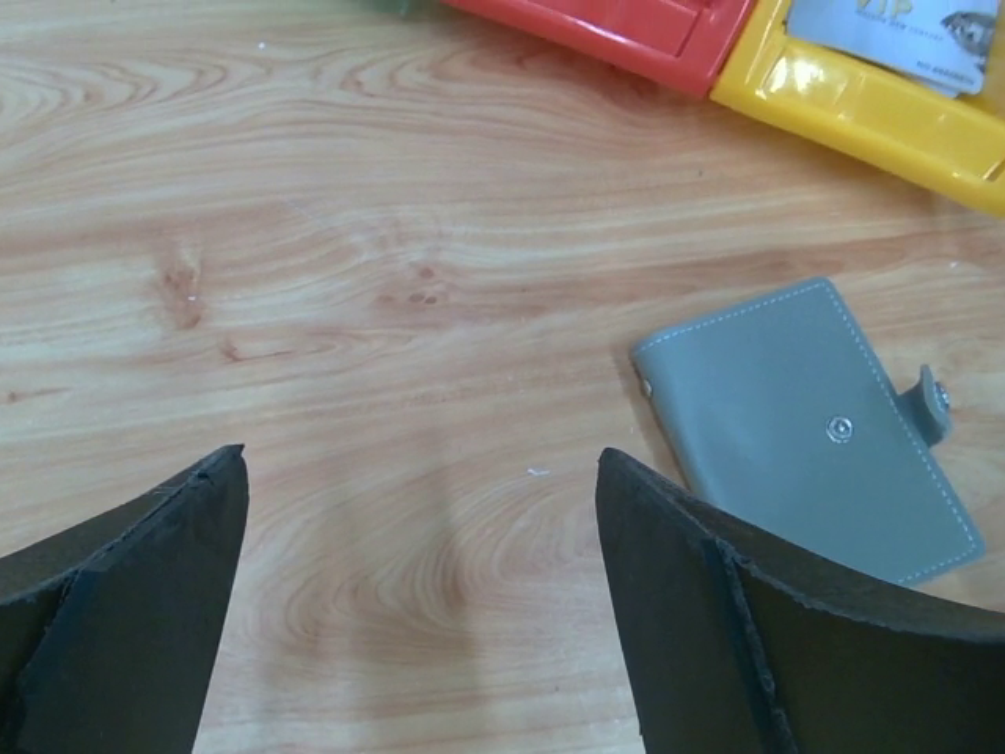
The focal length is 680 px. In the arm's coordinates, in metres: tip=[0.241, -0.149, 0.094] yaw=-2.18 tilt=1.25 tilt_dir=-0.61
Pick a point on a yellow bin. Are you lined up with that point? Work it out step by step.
Yellow bin: pixel (980, 148)
Where the gripper would land, going straight down: (412, 523)
Error right in the picture ≈ 0.199 m
Error up in the picture ≈ 0.129 m
Picture right, in the arm's axes = (cos(yaw), sin(yaw)) = (cos(-2.18), sin(-2.18)) = (-0.572, -0.820)
Picture up, in the arm's axes = (-sin(yaw), cos(yaw)) = (0.820, -0.572)
Move = error right * picture right + error up * picture up = 0.199 * (-0.572, -0.820) + 0.129 * (0.820, -0.572) = (-0.008, -0.237) m
New position = tip + move = (0.241, -0.149) + (-0.008, -0.237) = (0.233, -0.386) m
Length of the move = sqrt((-0.008)^2 + (-0.237)^2) = 0.237 m
Lined up (within 0.02 m)? 0.237 >= 0.02, so no
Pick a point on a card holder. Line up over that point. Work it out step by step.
Card holder: pixel (800, 440)
Where the gripper would land, going straight down: (412, 523)
Error right in the picture ≈ 0.126 m
Error up in the picture ≈ 0.026 m
Picture right, in the arm's axes = (cos(yaw), sin(yaw)) = (cos(-2.18), sin(-2.18)) = (-0.572, -0.820)
Picture up, in the arm's axes = (-sin(yaw), cos(yaw)) = (0.820, -0.572)
Move = error right * picture right + error up * picture up = 0.126 * (-0.572, -0.820) + 0.026 * (0.820, -0.572) = (-0.051, -0.118) m
New position = tip + move = (0.241, -0.149) + (-0.051, -0.118) = (0.190, -0.267) m
Length of the move = sqrt((-0.051)^2 + (-0.118)^2) = 0.129 m
Lined up already (within 0.02 m)? 0.129 >= 0.02, so no
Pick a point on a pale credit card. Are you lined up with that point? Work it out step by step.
Pale credit card: pixel (925, 38)
Where the gripper would land, going straight down: (412, 523)
Error right in the picture ≈ 0.216 m
Error up in the picture ≈ 0.208 m
Picture right, in the arm's axes = (cos(yaw), sin(yaw)) = (cos(-2.18), sin(-2.18)) = (-0.572, -0.820)
Picture up, in the arm's axes = (-sin(yaw), cos(yaw)) = (0.820, -0.572)
Move = error right * picture right + error up * picture up = 0.216 * (-0.572, -0.820) + 0.208 * (0.820, -0.572) = (0.047, -0.296) m
New position = tip + move = (0.241, -0.149) + (0.047, -0.296) = (0.288, -0.445) m
Length of the move = sqrt(0.047^2 + (-0.296)^2) = 0.300 m
Lined up (within 0.02 m)? 0.300 >= 0.02, so no
